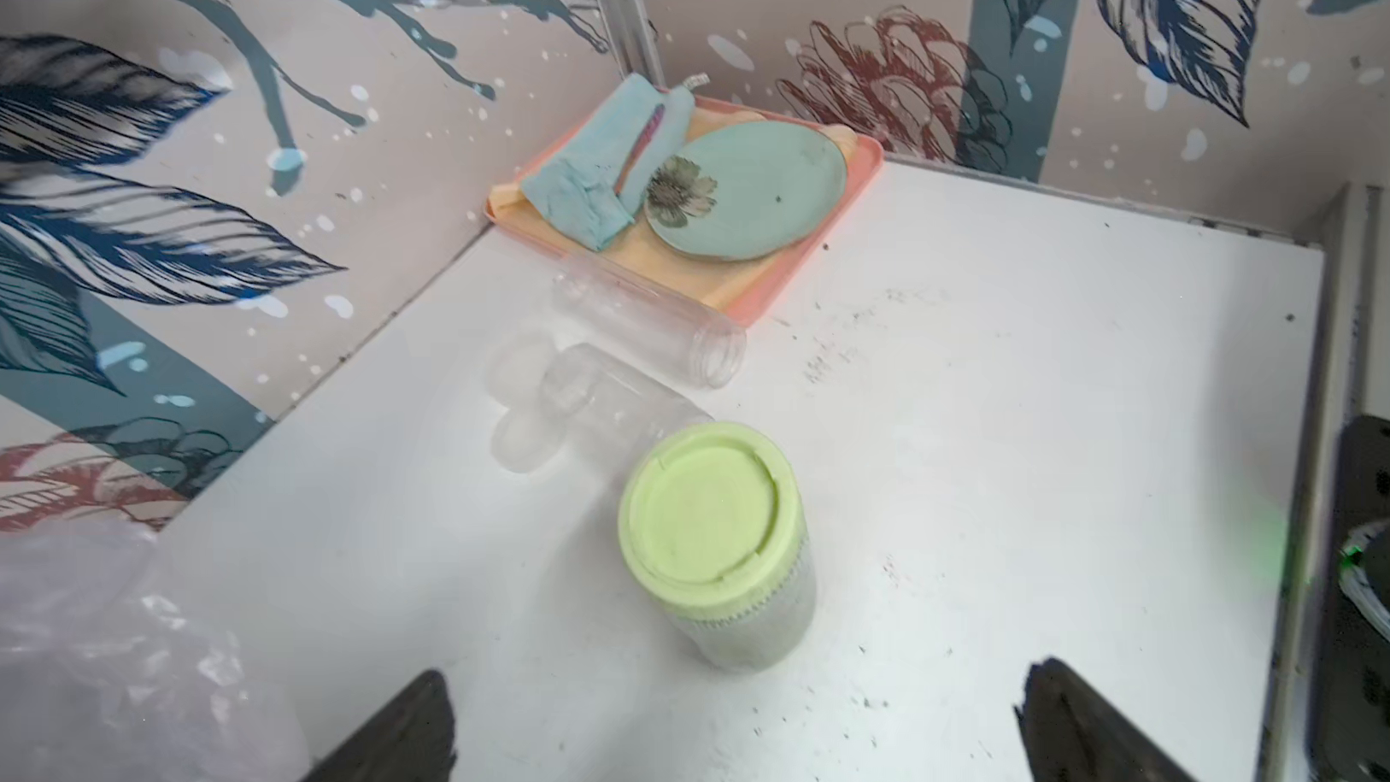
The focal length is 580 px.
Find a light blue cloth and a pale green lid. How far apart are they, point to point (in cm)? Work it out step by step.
Light blue cloth: pixel (570, 191), depth ~ 61.6 cm
Pale green lid: pixel (712, 529), depth ~ 24.5 cm
Difference in the image plane ~ 29.0 cm
Depth difference = 61.6 - 24.5 = 37.1 cm
Total distance = sqrt(difference in the image plane**2 + depth difference**2) = sqrt(29.0**2 + 37.1**2) = 47.1 cm
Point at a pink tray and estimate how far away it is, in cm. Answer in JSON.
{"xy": [746, 308], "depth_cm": 49.2}
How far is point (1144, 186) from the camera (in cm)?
53.7
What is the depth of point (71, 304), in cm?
43.5
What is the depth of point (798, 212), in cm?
53.5
